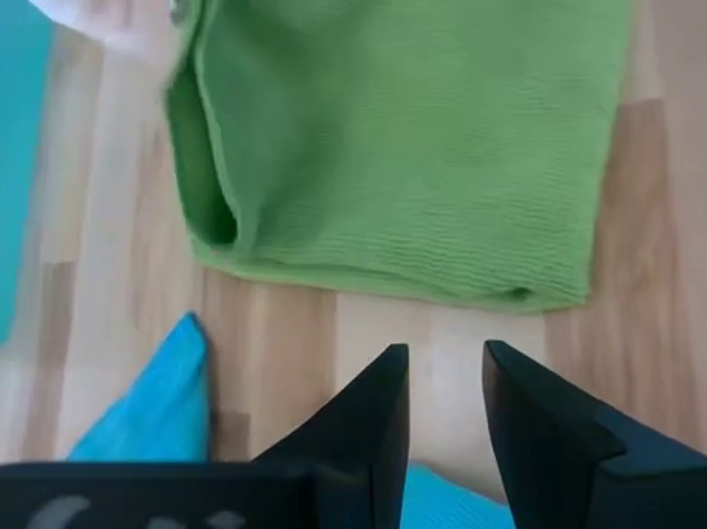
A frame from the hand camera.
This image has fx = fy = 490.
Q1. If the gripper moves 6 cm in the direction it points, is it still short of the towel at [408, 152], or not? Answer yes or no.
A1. Yes.

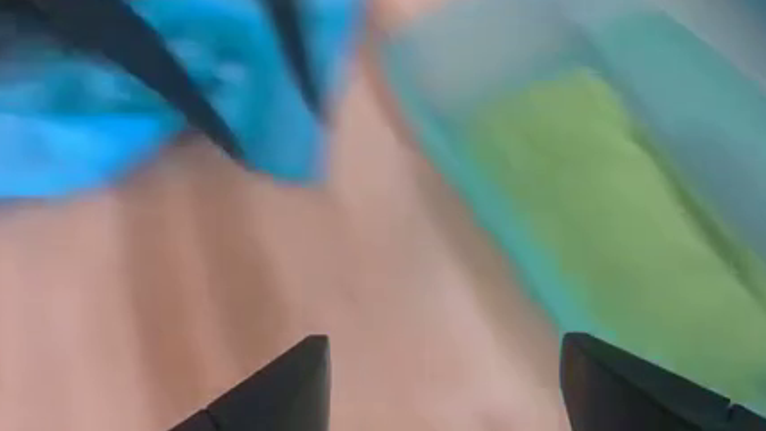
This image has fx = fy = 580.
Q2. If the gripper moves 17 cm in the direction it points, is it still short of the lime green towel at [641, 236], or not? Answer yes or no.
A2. No.

